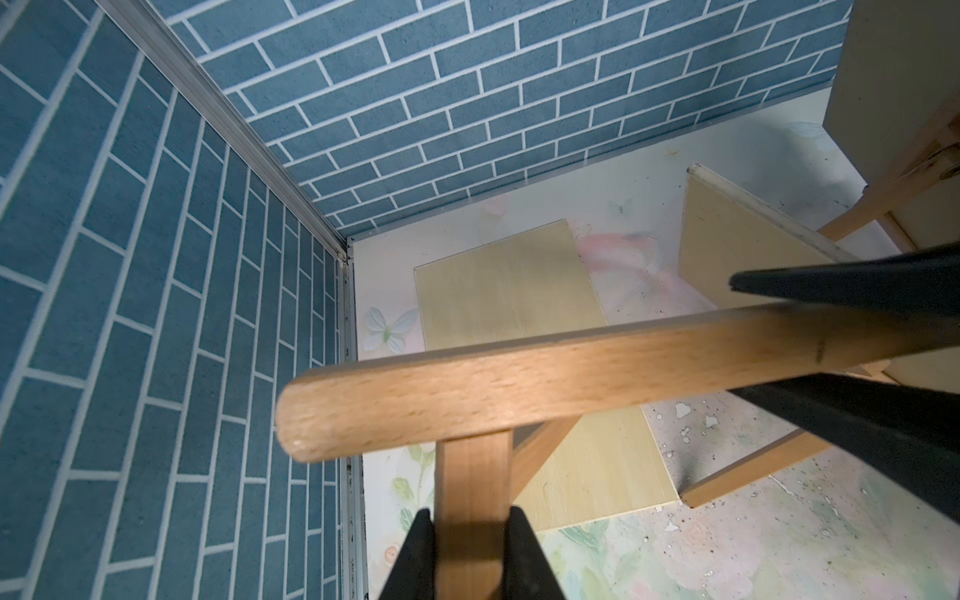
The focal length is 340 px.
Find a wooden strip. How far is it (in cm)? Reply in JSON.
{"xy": [471, 473], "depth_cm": 7.6}
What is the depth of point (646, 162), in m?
0.644
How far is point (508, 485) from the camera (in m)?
0.078
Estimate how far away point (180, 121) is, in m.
0.426
